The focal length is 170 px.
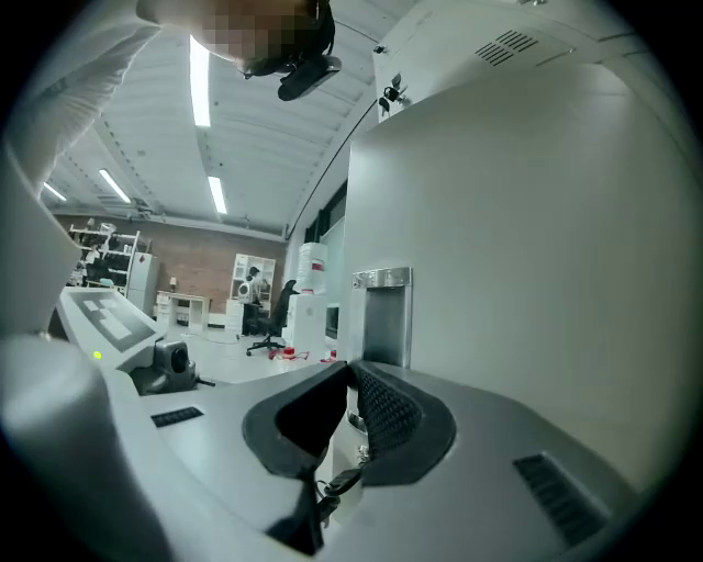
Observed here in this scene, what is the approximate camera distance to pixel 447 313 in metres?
0.088

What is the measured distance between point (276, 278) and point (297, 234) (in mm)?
1258

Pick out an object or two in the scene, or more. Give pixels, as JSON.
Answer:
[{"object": "door", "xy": [527, 220]}]

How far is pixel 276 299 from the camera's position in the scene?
396.2cm

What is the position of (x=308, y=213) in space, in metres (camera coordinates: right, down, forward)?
(-0.908, -1.336, 3.154)

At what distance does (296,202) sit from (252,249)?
174.8cm

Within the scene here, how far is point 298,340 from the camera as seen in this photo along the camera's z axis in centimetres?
124.1

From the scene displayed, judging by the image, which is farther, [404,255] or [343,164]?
[343,164]

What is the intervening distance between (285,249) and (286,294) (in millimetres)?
2609

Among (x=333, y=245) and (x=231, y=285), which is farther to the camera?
(x=231, y=285)

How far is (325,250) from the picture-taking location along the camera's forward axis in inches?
59.92

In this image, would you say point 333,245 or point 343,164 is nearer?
point 343,164

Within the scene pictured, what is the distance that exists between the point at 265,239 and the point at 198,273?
1.890 meters

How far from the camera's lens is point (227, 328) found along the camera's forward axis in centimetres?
312.7

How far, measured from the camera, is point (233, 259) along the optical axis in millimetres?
3584

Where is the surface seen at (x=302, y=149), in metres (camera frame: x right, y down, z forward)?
(-0.711, -1.827, 1.935)

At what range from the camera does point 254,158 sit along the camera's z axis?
196.4 cm

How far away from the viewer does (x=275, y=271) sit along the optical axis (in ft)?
13.229
